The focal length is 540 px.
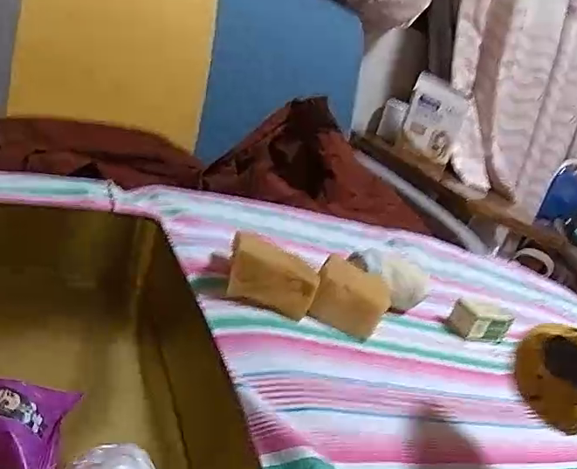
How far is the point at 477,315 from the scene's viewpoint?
47.7 centimetres

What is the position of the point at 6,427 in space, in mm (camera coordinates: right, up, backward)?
(-94, -62, -153)

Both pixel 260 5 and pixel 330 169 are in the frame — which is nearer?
pixel 330 169

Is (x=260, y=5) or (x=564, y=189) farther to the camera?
(x=564, y=189)

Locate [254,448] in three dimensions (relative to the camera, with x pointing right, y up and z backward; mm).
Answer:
(-10, -68, -162)

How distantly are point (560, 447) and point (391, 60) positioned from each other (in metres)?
1.411

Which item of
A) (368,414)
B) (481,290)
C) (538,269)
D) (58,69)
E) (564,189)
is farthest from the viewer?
(564,189)

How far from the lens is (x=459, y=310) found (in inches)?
19.37

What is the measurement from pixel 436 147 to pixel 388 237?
2.898 ft

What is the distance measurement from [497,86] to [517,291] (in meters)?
0.963

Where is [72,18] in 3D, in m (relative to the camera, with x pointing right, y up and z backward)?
(-0.364, 0.434, -0.908)

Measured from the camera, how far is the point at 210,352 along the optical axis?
0.686ft

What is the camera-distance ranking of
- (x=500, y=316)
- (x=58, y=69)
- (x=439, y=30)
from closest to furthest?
(x=500, y=316)
(x=58, y=69)
(x=439, y=30)

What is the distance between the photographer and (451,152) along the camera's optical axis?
1.473m

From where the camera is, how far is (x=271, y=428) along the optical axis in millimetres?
255

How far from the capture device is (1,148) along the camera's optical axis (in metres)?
0.816

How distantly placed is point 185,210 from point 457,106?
1.147m

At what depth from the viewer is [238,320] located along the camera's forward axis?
346mm

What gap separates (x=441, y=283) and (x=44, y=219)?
448mm

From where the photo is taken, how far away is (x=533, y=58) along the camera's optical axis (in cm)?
156.1

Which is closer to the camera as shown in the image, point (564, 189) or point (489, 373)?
point (489, 373)

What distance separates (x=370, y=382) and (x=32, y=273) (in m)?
0.224

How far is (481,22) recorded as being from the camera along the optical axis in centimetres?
143.5
